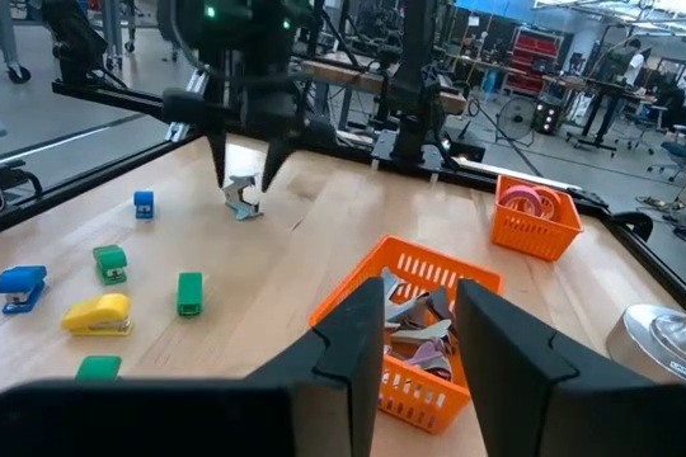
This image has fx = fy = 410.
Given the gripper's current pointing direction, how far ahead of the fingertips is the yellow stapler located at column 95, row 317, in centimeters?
13.6 cm
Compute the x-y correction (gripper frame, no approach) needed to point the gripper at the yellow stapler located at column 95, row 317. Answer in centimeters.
Left by 20.3 cm, down by 9.5 cm
